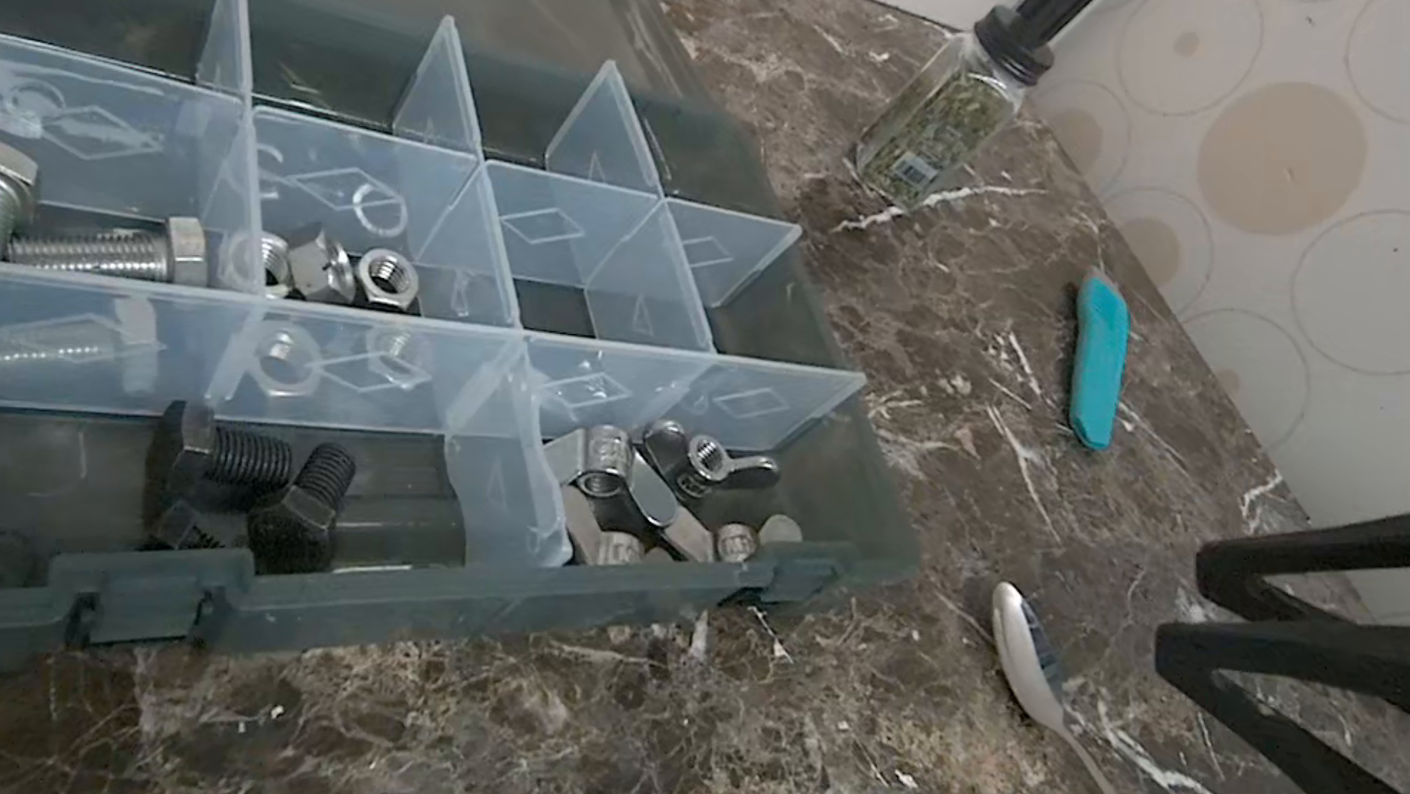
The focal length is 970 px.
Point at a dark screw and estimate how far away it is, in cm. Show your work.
Pixel: (199, 449)
Opposite edges: (152, 449), (290, 449)
Size in pixels = 290 - 152 = 138 px
Real size ≈ 3.5 cm
Depth = focal length * real size / size in pixels = 970 * 3.5 / 138 = 24.6 cm
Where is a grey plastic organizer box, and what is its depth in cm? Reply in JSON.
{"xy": [277, 13], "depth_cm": 32.5}
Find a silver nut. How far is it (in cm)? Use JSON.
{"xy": [391, 270], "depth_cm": 33.1}
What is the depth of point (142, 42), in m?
0.319
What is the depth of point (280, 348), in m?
0.249
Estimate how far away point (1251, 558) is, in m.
0.287
